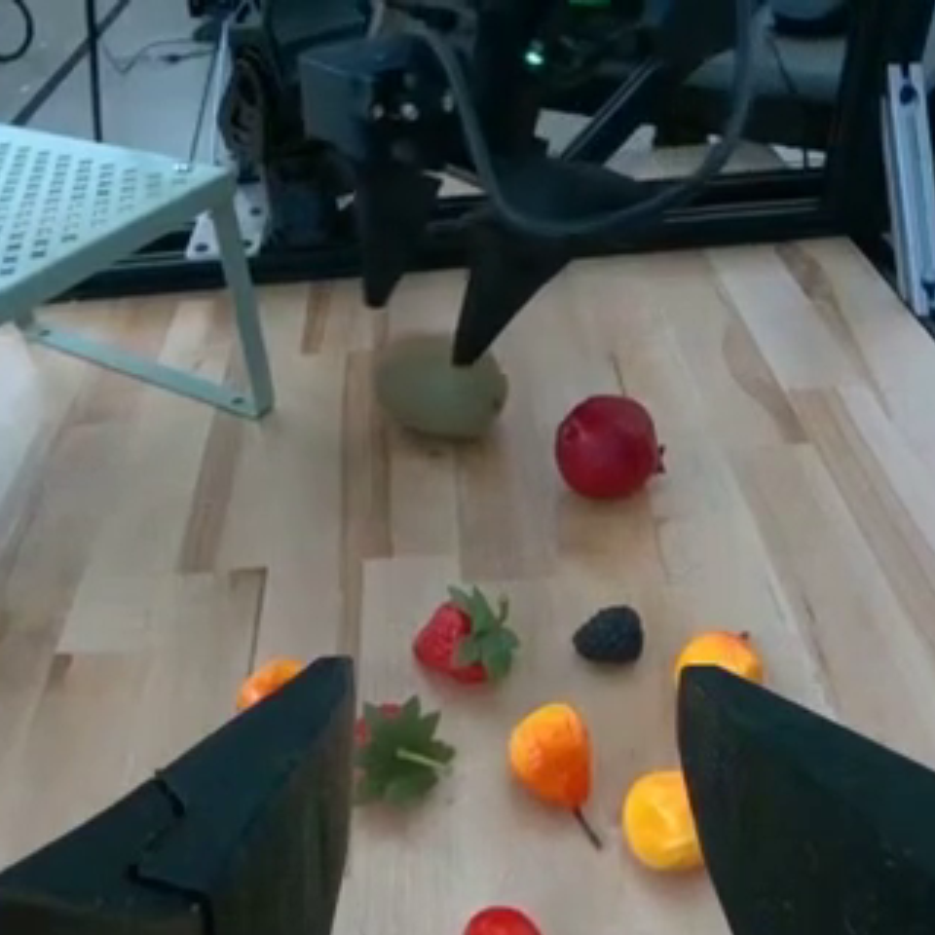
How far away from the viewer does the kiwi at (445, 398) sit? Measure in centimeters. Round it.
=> 47 cm from the camera.
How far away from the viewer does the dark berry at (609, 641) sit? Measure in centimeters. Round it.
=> 36 cm from the camera.
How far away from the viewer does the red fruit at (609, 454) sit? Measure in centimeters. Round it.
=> 42 cm from the camera.
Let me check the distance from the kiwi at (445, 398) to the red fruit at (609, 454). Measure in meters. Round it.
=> It comes to 0.09 m.
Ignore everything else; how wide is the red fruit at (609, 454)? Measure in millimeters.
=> 46 mm
